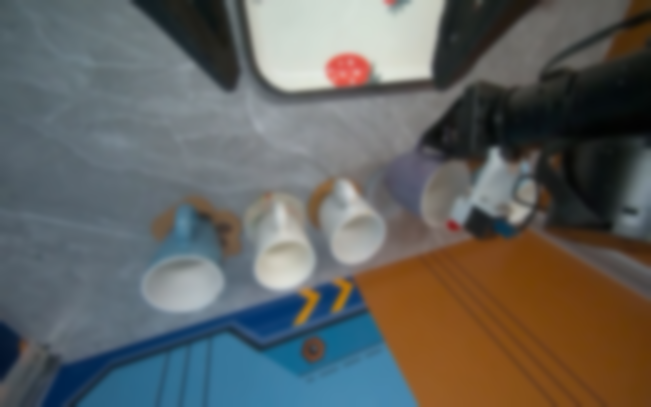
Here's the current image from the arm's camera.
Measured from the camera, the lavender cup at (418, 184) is 29.4 cm away.
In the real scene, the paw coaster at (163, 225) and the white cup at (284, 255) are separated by 17.9 cm, point to point.
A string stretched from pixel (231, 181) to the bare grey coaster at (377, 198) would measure 26.1 cm.
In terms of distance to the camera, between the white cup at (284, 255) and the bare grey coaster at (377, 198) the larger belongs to the bare grey coaster.
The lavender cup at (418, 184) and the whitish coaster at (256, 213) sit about 24.9 cm from each other.
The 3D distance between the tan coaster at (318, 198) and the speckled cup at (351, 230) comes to 8.3 cm.
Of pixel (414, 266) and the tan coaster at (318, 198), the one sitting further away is pixel (414, 266).
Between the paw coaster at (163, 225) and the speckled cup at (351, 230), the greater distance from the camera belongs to the speckled cup.
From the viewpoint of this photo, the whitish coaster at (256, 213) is 37.1 cm away.
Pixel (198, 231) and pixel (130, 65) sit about 18.4 cm from each other.
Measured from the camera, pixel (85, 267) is 32.7 cm away.
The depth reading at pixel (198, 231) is 29.4 cm.
